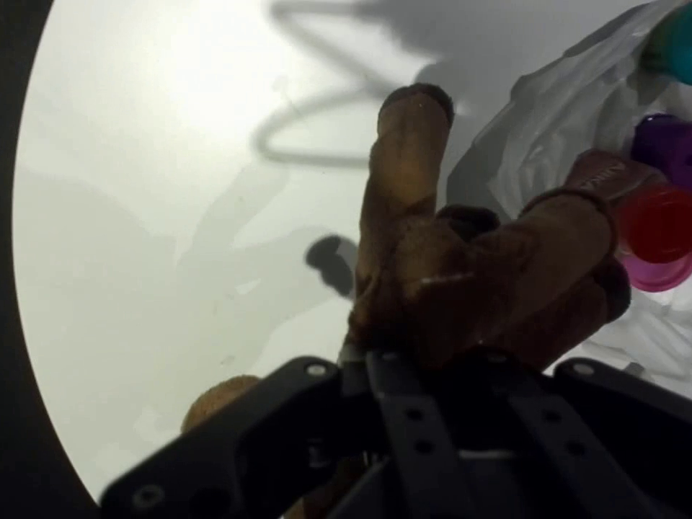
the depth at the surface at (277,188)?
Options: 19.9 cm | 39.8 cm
39.8 cm
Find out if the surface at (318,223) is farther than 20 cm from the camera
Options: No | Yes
Yes
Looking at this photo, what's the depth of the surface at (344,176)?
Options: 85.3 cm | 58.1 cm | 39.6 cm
39.6 cm
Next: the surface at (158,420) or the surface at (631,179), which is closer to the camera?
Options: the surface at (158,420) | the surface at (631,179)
the surface at (631,179)
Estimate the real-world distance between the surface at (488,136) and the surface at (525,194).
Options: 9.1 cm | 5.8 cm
5.8 cm
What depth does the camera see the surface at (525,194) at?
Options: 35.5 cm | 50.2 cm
35.5 cm
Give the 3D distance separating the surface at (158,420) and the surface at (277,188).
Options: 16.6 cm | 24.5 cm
24.5 cm
